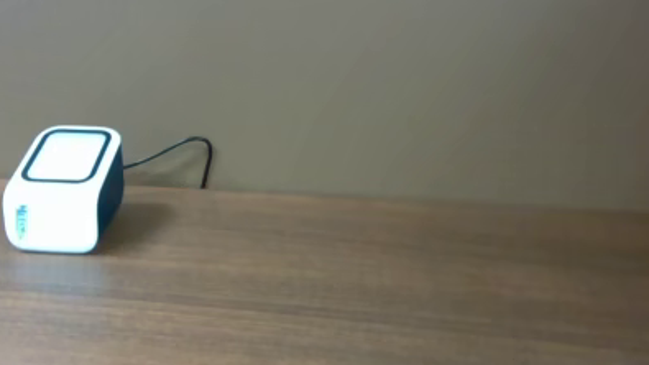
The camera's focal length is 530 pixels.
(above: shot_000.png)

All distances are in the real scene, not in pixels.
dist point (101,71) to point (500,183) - 47 centimetres
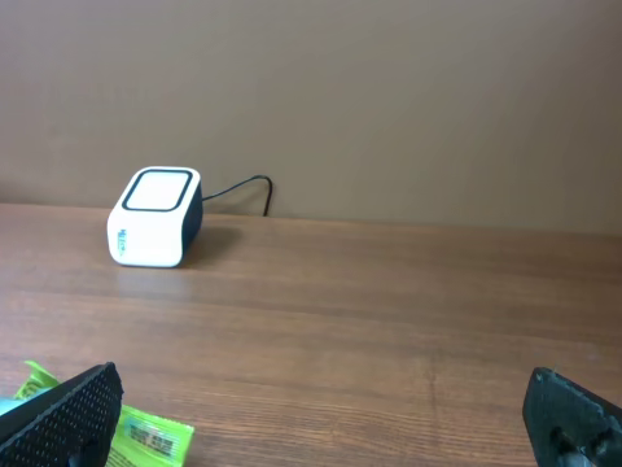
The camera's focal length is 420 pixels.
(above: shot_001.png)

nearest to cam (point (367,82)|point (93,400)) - point (93,400)
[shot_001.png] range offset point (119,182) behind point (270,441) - 36 centimetres
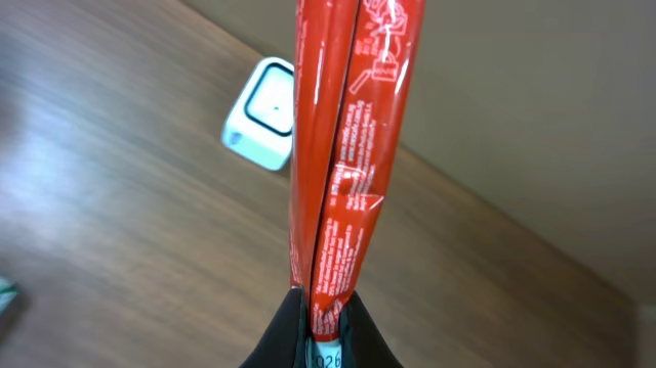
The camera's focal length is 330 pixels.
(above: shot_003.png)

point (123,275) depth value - 38 centimetres
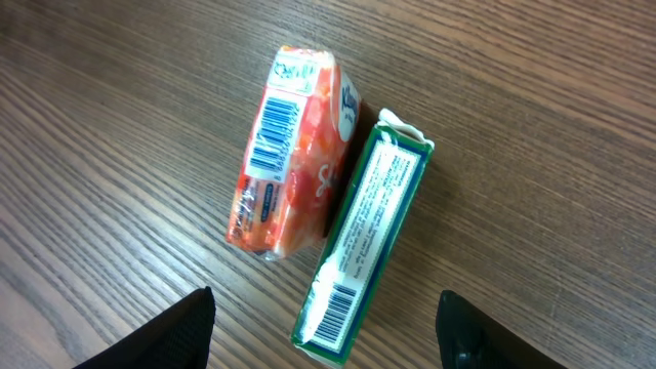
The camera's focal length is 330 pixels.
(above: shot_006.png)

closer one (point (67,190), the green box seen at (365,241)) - the green box seen at (365,241)
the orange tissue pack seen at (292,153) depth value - 11 centimetres
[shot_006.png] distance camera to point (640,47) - 13 centimetres
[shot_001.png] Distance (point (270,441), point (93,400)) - 24 centimetres
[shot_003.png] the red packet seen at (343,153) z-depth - 7 centimetres
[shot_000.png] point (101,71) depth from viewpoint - 58 centimetres
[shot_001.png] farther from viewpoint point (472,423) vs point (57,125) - point (57,125)
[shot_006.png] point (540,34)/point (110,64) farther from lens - point (110,64)
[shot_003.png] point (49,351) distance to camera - 33 centimetres
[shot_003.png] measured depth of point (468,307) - 52 centimetres
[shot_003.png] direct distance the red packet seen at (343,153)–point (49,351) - 43 centimetres
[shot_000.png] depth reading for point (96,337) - 37 centimetres
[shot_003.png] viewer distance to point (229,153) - 46 centimetres
